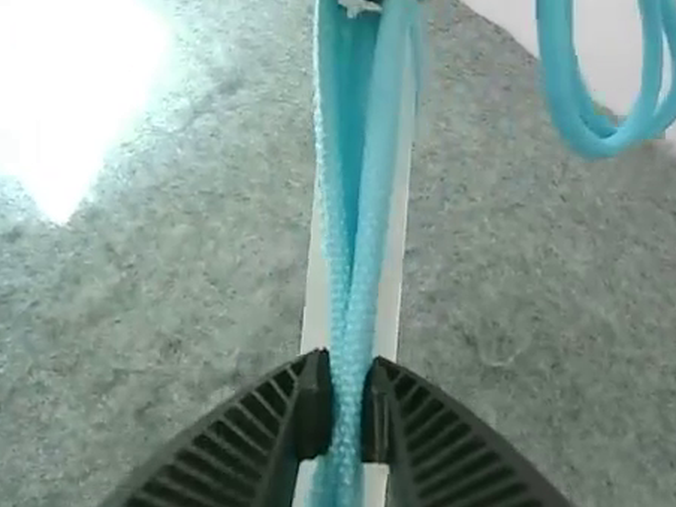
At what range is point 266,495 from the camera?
93mm

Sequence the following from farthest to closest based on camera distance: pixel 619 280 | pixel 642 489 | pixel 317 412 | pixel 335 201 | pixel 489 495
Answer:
pixel 619 280, pixel 642 489, pixel 335 201, pixel 317 412, pixel 489 495

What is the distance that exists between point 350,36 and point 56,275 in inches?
10.49

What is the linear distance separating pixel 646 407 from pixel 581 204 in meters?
0.15

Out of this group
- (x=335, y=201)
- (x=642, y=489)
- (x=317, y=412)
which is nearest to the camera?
(x=317, y=412)

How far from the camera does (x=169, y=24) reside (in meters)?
0.48

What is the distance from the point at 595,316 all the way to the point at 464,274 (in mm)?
84

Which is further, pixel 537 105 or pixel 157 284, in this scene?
pixel 537 105

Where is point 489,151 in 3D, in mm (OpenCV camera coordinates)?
(107, -72, 466)

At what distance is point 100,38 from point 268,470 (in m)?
0.44

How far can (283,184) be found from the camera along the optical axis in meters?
0.42

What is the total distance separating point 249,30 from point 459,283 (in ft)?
0.81

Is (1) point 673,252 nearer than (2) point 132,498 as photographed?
No

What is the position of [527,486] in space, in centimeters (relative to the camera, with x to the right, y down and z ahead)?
(2.5, 3.1, 9.0)

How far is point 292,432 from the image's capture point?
0.11 metres

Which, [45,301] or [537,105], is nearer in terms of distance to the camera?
[45,301]

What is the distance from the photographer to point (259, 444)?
0.339 feet

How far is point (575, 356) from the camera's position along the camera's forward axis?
38.2 cm

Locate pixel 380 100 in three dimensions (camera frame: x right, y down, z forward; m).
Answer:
(0.009, -0.034, 0.149)

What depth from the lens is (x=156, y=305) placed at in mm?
367

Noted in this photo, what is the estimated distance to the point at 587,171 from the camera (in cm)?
47.3

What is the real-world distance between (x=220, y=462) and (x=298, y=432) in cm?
2.0

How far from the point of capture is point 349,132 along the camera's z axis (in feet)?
0.51
